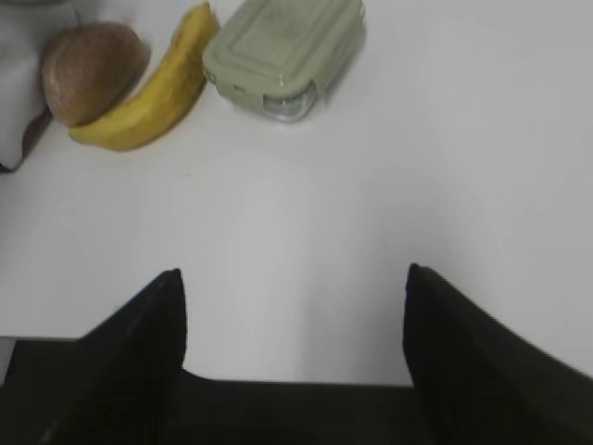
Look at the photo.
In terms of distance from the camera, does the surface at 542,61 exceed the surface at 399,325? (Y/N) Y
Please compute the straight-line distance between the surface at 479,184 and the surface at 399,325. 13.0 cm
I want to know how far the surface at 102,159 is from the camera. 41.1 cm
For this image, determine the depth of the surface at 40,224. 38.3 cm
